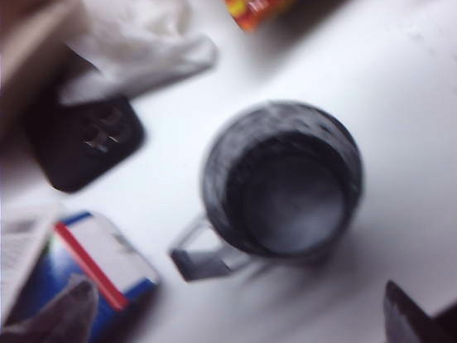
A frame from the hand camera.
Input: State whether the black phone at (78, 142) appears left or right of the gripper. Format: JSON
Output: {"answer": "left"}
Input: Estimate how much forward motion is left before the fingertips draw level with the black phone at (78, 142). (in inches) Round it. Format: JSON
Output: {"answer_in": 8}
